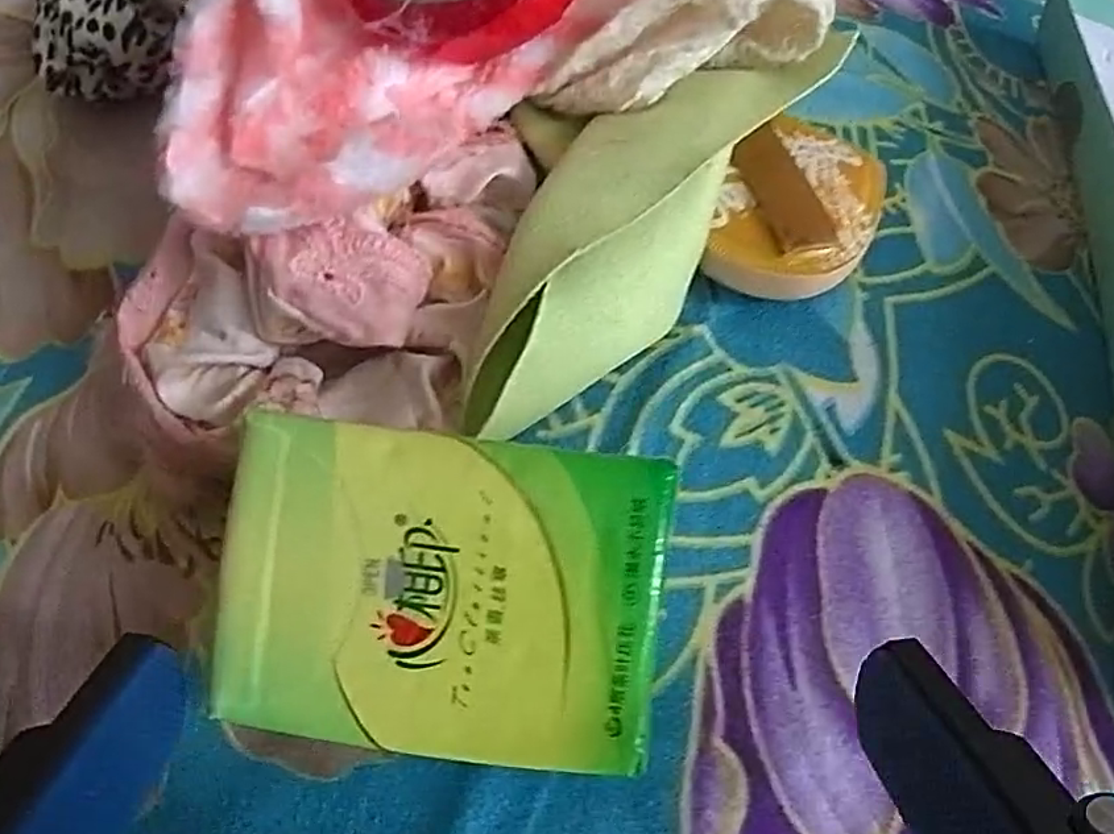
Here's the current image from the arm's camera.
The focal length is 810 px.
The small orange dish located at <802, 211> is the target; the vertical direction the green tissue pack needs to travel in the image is up.
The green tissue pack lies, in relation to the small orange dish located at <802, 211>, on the left side of it in the image.
